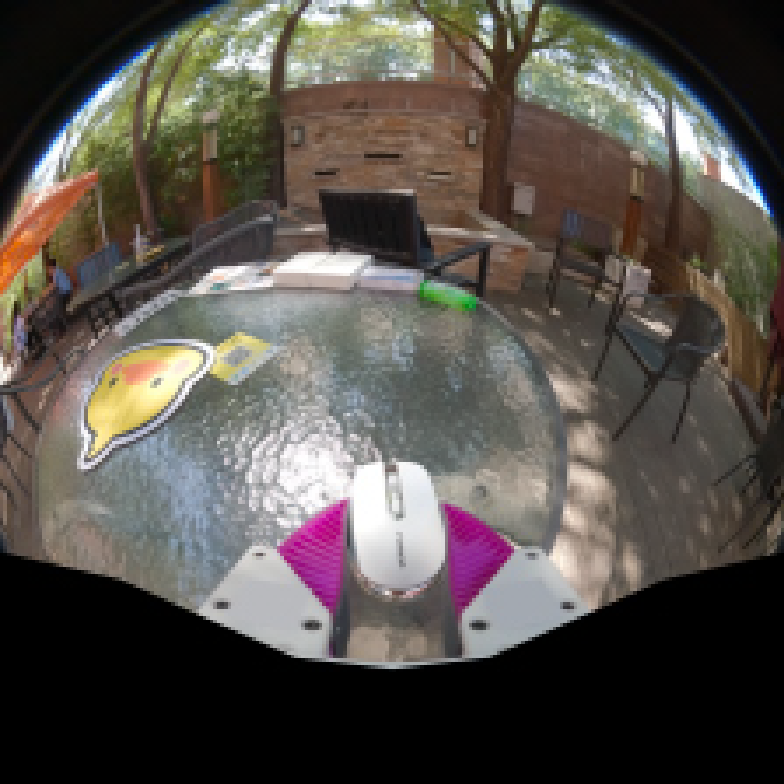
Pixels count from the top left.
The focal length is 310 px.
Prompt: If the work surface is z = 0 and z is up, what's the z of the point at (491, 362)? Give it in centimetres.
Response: 0.0 cm

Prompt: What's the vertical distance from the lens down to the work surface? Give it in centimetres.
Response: 20.3 cm

